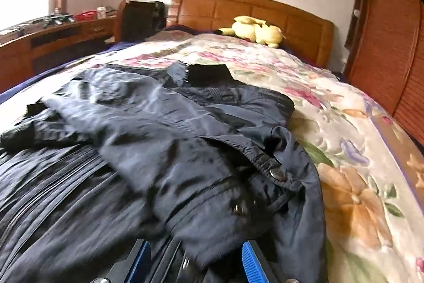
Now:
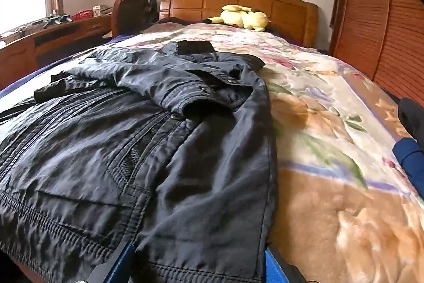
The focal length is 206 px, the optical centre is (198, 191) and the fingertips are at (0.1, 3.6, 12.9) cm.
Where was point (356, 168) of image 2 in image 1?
out of view
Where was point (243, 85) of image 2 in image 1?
[294, 188]
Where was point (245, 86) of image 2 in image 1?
[297, 191]
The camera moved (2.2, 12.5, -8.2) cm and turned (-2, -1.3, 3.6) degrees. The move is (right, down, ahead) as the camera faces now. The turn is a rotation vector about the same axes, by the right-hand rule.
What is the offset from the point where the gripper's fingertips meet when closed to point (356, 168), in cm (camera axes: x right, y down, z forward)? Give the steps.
Match in image 1: out of view, so can't triangulate
Depth by eye ~ 18.5 cm
Right of the camera ~ 18.3 cm
Down from the camera ~ -2.7 cm
From the fingertips = (right, down, depth) - fingertips = (18.3, -2.7, 18.5) - (0.1, 3.6, 12.9) = (18.2, -6.3, 5.6) cm
Between the fingers? no
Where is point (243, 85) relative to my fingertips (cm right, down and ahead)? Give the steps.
Match in image 1: (294, 188)
Lens distortion: too large to triangulate
Depth by eye ~ 24.9 cm
Right of the camera ~ 6.1 cm
Down from the camera ~ -14.5 cm
From the fingertips = (right, down, depth) - fingertips = (6.1, -14.5, 24.9) - (0.1, 3.6, 12.9) = (6.0, -18.1, 12.0) cm
Between the fingers? no
